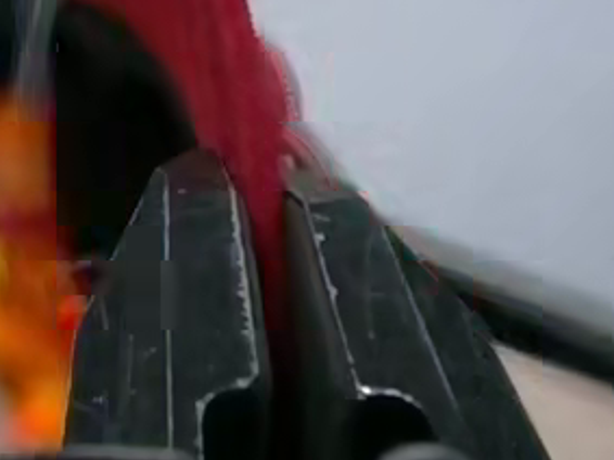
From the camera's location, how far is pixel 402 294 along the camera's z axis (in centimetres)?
7.4

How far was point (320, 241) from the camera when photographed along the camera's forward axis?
77 millimetres

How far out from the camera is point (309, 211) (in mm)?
80

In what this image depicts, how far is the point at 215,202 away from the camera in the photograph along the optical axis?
80mm

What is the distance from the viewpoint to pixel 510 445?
7.4cm

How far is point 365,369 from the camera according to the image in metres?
0.068

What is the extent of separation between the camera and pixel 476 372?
0.230 feet
